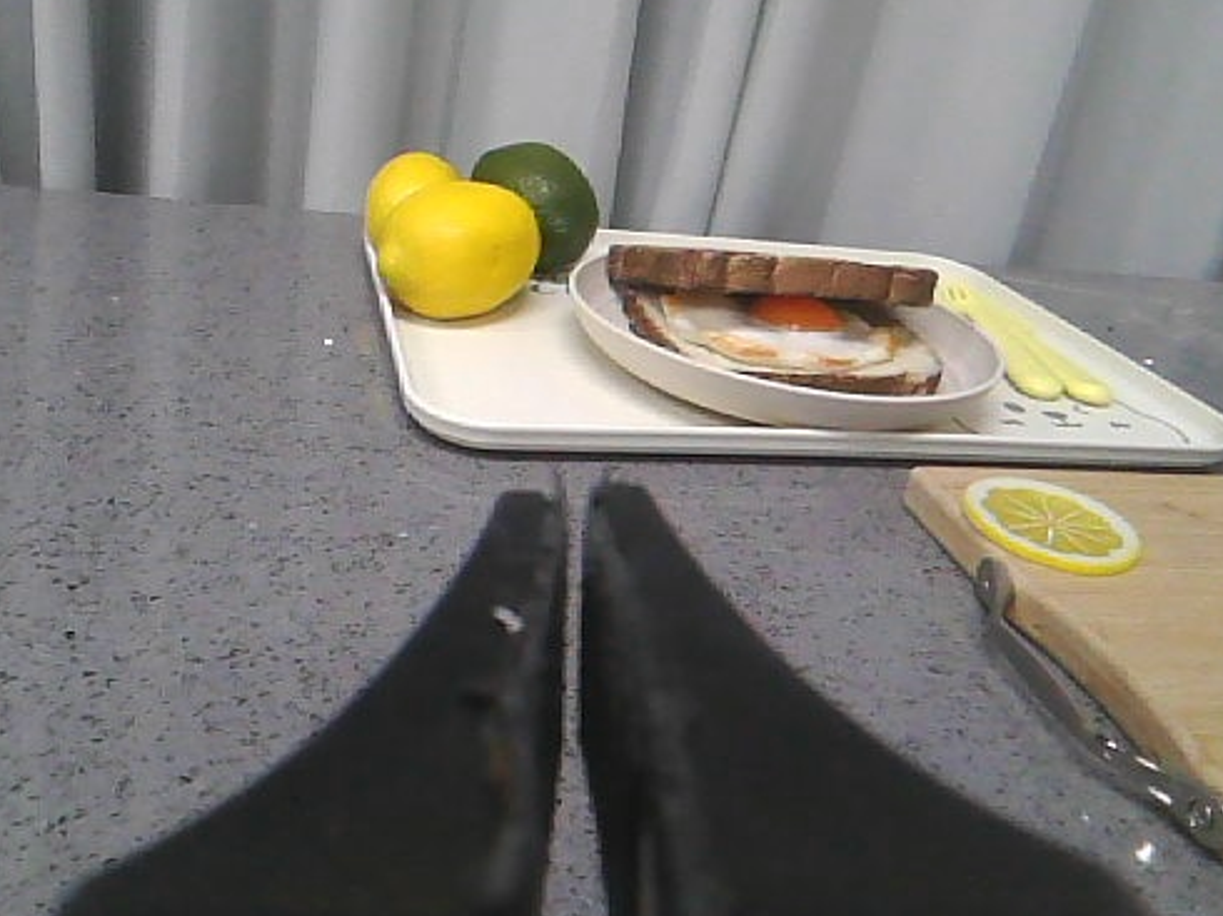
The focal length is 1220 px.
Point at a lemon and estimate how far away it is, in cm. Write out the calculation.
Position in the image: (460, 243)
Endpoints: (378, 249), (537, 249)
Apparent size = 537 - 378 = 159 px
Actual size ≈ 7.5 cm
Depth = focal length × actual size / apparent size = 1220 × 7.5 / 159 = 57.5 cm
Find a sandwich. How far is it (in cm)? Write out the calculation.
Position in the image: (787, 318)
Endpoints: (625, 307), (911, 331)
Apparent size = √((911 - 625)² + (331 - 307)²) = 287 px
Actual size ≈ 13.7 cm
Depth = focal length × actual size / apparent size = 1220 × 13.7 / 287 = 58.2 cm
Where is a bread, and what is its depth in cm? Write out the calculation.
Position in the image: (672, 268)
Endpoints: (607, 264), (935, 284)
Apparent size = √((935 - 607)² + (284 - 264)²) = 329 px
Actual size ≈ 15.2 cm
Depth = focal length × actual size / apparent size = 1220 × 15.2 / 329 = 56.4 cm
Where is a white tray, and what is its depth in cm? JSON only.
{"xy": [505, 380], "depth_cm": 51.6}
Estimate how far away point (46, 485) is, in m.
0.390
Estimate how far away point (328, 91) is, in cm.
70.9
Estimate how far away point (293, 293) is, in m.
0.581
